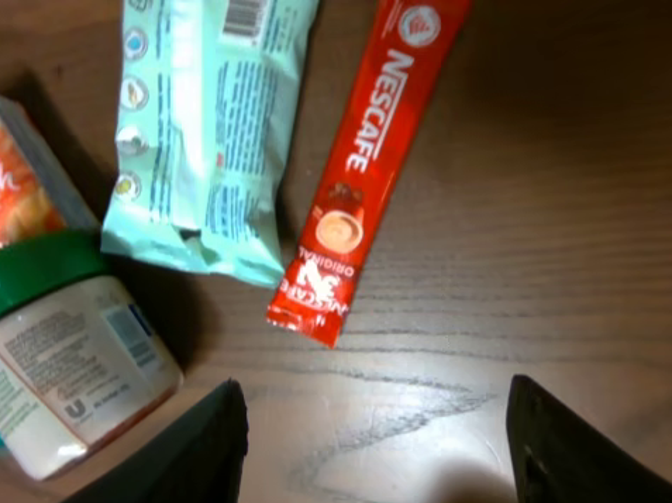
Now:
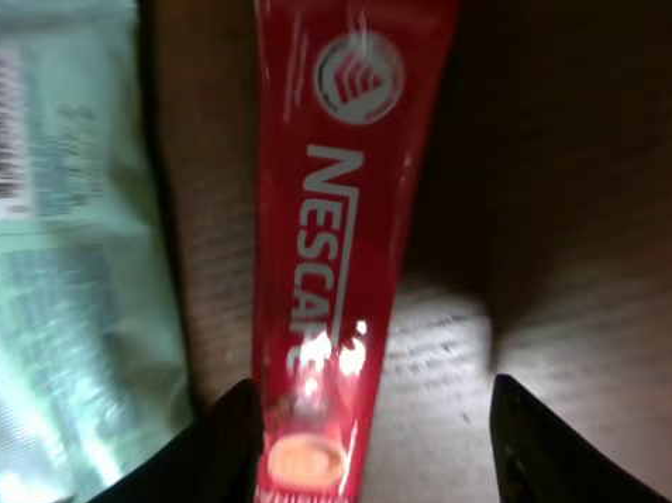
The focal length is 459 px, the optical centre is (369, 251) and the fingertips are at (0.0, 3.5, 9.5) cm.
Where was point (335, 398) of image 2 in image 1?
[365, 193]
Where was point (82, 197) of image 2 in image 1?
[280, 47]
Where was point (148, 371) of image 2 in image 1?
[274, 149]
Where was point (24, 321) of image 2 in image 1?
[233, 96]
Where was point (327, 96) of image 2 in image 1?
[404, 30]
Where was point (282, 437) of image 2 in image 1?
[330, 211]
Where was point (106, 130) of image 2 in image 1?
[299, 22]
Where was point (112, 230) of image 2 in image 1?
[285, 70]
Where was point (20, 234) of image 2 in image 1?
[249, 55]
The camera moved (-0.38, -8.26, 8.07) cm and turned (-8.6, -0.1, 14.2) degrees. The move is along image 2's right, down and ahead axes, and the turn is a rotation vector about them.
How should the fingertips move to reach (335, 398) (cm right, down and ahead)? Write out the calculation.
Same point in image 1: (365, 193)
Lens distortion: small
With the camera's turn undone = (365, 193) rotated by (8.6, 0.1, -14.2) degrees = (342, 125)
Disparity in y = 125 - 398 = -273 px
Pixels from centre = 125 - 251 = -126 px
Depth = (focal length * move down - pixels from centre * move ahead) / disparity = (459 * (-8.26) - (-126) * 8.07) / (-273) = (-3791.34 - (-1016.82)) / (-273) = -2774.52 / (-273) = 10.2 cm
Right of the camera = (x - centre x) * depth / focal length = (335 - 369) * 10.2 / 459 = -0.8 cm
Down from the camera = (y - centre y) * depth / focal length = (398 - 251) * 10.2 / 459 = 3.3 cm
From the fingertips = (right, down, depth) - fingertips = (-0.8, 3.3, 10.2) - (0.0, 3.5, 9.5) = (-0.8, -0.2, 0.7) cm
Between the fingers? maybe
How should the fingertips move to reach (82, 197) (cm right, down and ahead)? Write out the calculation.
Same point in image 1: (280, 47)
Lens distortion: small
With the camera's turn undone = (280, 47) rotated by (8.6, 0.1, -14.2) degrees = (214, -10)
Disparity in y = -10 - 197 = -207 px
Pixels from centre = -10 - 251 = -261 px
Depth = (focal length * move down - pixels from centre * move ahead) / disparity = (459 * (-8.26) - (-261) * 8.07) / (-207) = (-3791.34 - (-2106.27)) / (-207) = -1685.07 / (-207) = 8.1 cm
Right of the camera = (x - centre x) * depth / focal length = (82 - 369) * 8.1 / 459 = -5.1 cm
Down from the camera = (y - centre y) * depth / focal length = (197 - 251) * 8.1 / 459 = -1.0 cm
From the fingertips = (right, down, depth) - fingertips = (-5.1, -1.0, 8.1) - (0.0, 3.5, 9.5) = (-5.1, -4.5, -1.4) cm
Between the fingers? no
